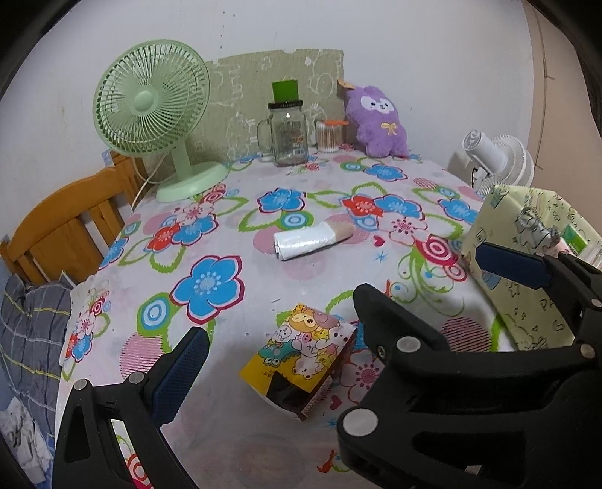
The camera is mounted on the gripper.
If I drew a straight line from the small cartoon-printed packet seen at (301, 353) to point (222, 431), how long would it be? Answer in cm. -> ~8.3 centimeters
If I drew a straight line from point (240, 83) to point (456, 330), how long would it be? Answer in cm. -> ~62.6 centimeters
If I drew a straight line from point (293, 329) to point (368, 87), how long would it be? Answer in cm. -> ~63.3 centimeters
If I drew a straight line from point (150, 393) to point (356, 273), how long would it be? Answer in cm. -> ~20.0 centimeters
What's the depth to point (368, 87)? Answer in cm. -> It's 47.2 centimeters away.
I'd like to know which is nearer the camera: the small cartoon-printed packet seen at (301, 353) or point (240, 83). -> The small cartoon-printed packet seen at (301, 353) is closest.
